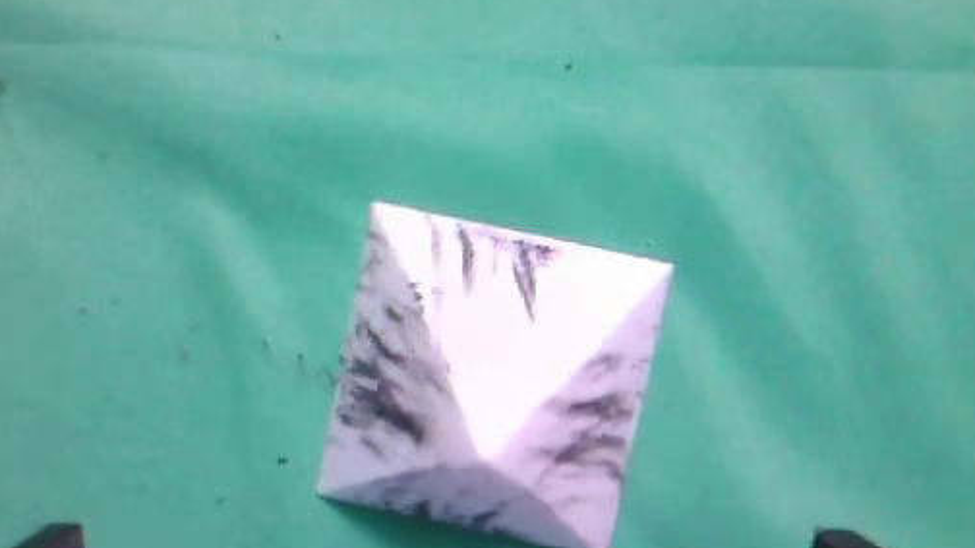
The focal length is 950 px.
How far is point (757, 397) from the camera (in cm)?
18.7
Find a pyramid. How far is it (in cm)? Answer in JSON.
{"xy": [496, 388], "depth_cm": 18.8}
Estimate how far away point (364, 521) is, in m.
0.20
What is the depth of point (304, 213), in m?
0.19
